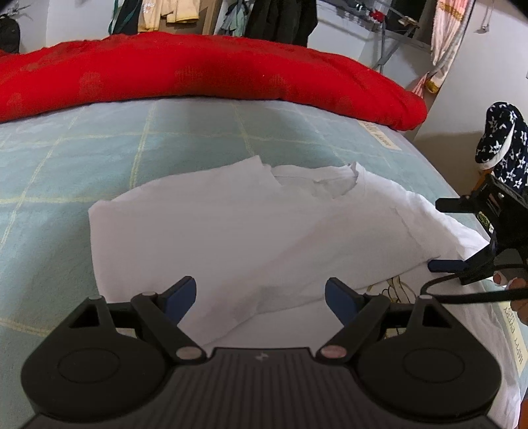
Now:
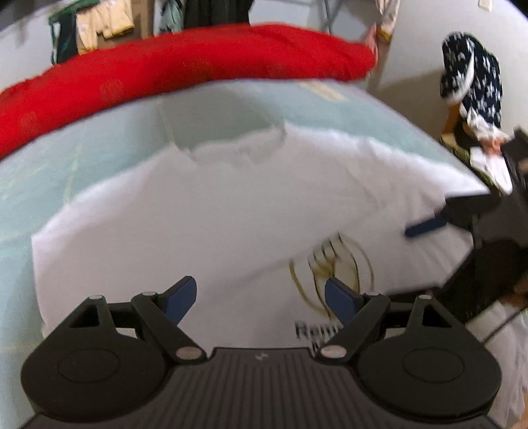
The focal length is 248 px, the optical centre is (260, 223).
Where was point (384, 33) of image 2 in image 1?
[432, 85]
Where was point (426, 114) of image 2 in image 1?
[455, 172]
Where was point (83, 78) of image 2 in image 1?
[158, 57]
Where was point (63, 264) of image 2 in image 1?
[132, 251]
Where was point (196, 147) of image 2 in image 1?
[278, 166]
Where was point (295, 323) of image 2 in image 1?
hidden
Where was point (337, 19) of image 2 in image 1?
[389, 61]
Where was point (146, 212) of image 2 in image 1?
[233, 218]
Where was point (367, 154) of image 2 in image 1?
[417, 208]
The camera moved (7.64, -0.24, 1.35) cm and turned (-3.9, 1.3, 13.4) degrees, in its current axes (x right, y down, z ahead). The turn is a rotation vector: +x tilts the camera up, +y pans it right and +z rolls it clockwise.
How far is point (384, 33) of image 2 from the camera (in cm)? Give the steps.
Same point in image 1: (432, 85)
Lens distortion: too large to triangulate
Depth ≈ 122.8 cm
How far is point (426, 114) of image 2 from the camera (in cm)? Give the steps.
Same point in image 1: (455, 172)
Lens distortion: too large to triangulate
Depth ≈ 121.3 cm
